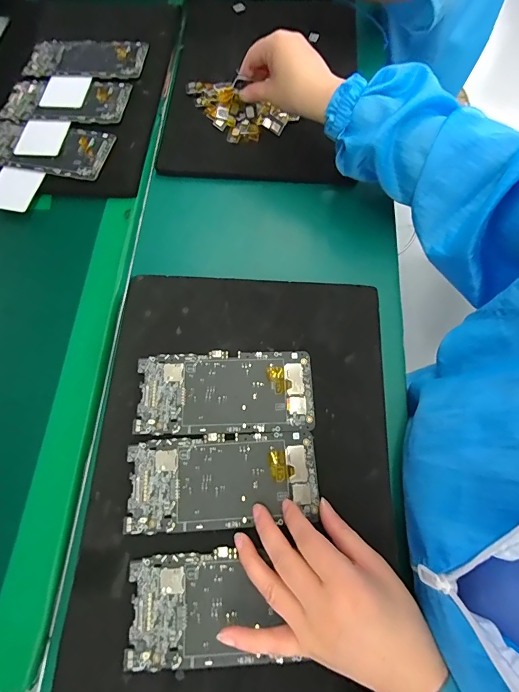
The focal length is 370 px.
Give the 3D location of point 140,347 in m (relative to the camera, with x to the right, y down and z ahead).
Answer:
(-0.111, 0.001, 0.351)

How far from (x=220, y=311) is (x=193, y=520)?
186 millimetres

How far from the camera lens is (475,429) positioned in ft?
0.818

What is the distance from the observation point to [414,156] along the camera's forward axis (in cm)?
35.9

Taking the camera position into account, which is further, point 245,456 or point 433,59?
point 433,59

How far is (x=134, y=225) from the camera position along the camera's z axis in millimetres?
430

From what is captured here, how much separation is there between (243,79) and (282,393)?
354 mm

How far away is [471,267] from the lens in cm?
34.9

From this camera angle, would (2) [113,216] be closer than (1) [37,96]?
Yes

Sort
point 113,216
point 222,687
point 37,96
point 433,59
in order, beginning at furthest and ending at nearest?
point 433,59 → point 37,96 → point 113,216 → point 222,687

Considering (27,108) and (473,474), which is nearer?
(473,474)

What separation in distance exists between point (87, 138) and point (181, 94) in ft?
0.492

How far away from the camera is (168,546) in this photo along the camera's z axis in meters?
0.295

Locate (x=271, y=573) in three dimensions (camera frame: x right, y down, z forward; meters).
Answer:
(0.008, 0.159, 0.263)

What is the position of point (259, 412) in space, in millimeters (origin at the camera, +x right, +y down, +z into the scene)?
(0, 59, 330)

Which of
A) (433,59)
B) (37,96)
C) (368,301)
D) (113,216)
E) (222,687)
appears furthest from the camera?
(433,59)

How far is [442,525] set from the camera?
0.821ft

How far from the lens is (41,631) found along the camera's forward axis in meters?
0.293

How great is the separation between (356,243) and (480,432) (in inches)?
10.24

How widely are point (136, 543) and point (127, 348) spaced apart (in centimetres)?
16.6

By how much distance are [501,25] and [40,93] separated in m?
2.039

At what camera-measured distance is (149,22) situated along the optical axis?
0.548 meters

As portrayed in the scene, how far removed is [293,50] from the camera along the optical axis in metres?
0.381
